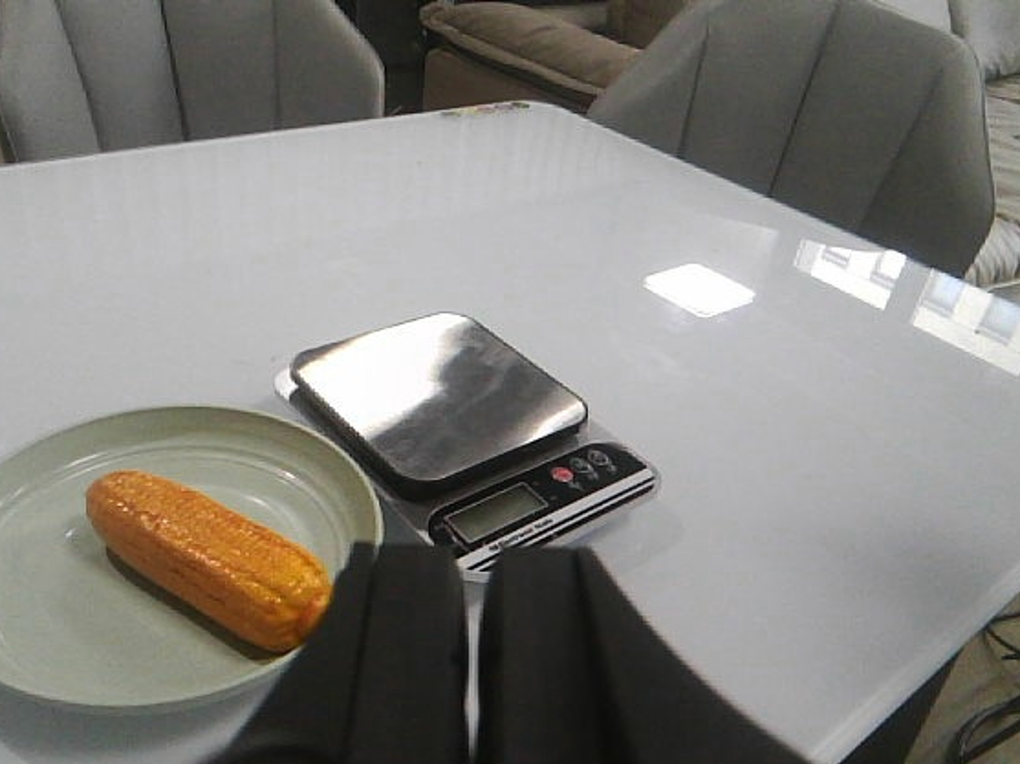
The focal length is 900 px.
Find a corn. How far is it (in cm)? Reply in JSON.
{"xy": [227, 567], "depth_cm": 38.3}
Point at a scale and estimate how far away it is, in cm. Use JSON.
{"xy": [484, 453], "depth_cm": 48.0}
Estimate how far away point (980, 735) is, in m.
1.392
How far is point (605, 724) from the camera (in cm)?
7.8
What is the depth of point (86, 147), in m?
1.094
